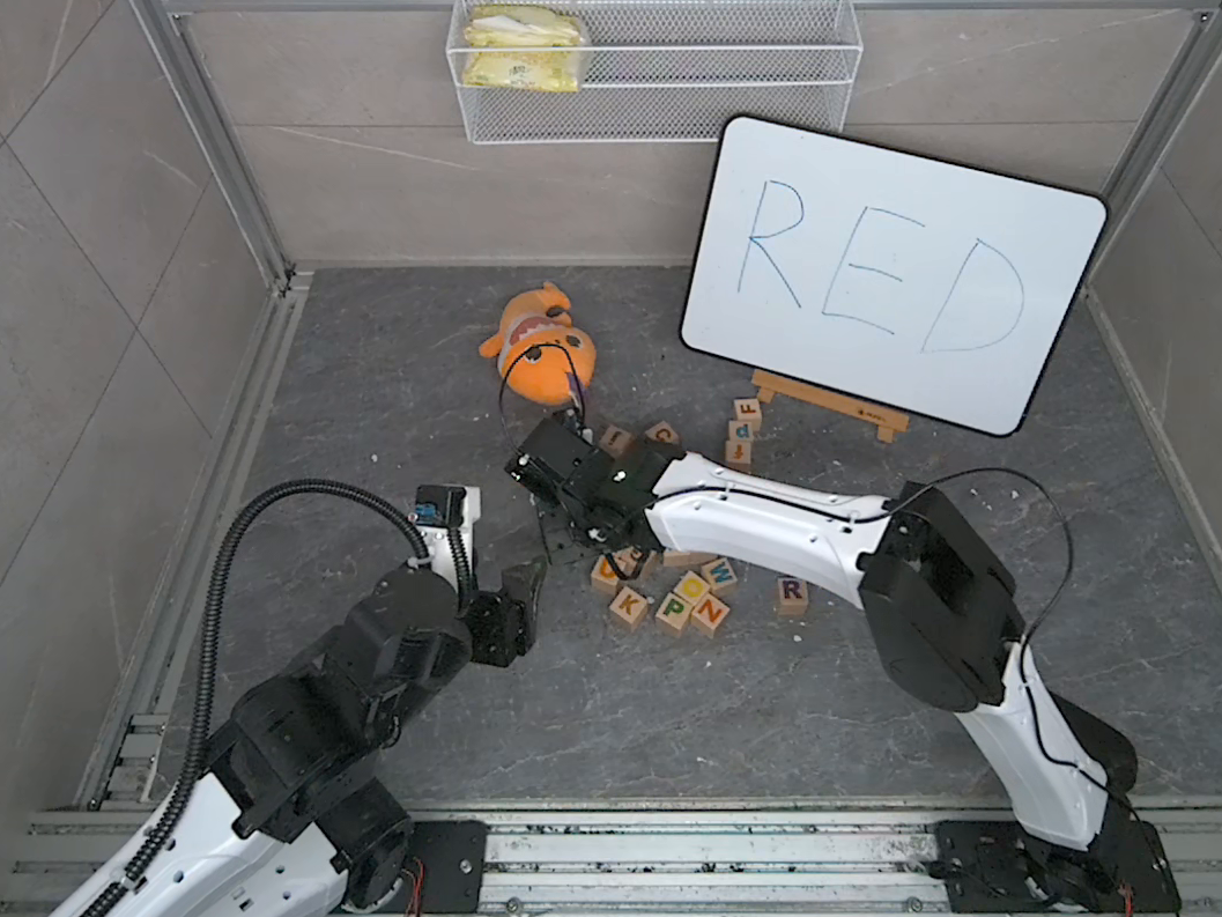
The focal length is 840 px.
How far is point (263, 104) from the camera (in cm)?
107.3
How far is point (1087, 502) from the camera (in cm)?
99.2
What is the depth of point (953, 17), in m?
0.98
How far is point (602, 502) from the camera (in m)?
0.65
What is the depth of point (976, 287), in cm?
92.7
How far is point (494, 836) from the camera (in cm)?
78.0
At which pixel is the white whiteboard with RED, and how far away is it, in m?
(824, 261), 0.973 m
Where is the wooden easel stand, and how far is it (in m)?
(888, 422), 1.010 m
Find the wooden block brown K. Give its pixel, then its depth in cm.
(629, 604), 88.1 cm
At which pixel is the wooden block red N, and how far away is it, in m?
(710, 613), 0.875 m
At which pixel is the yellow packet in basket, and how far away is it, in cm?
(533, 50), 89.4 cm
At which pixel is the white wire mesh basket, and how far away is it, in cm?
(574, 60), 89.4 cm
